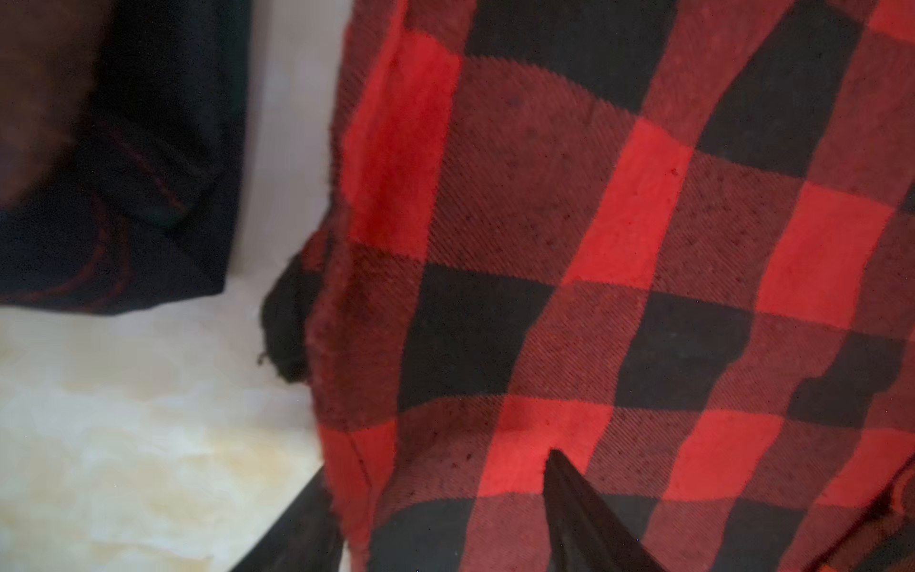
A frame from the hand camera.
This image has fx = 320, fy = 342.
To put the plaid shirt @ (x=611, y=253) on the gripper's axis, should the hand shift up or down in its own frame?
Up.

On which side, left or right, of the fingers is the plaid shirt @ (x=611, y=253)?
Right!

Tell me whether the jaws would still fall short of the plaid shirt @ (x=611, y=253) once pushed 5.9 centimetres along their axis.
No.

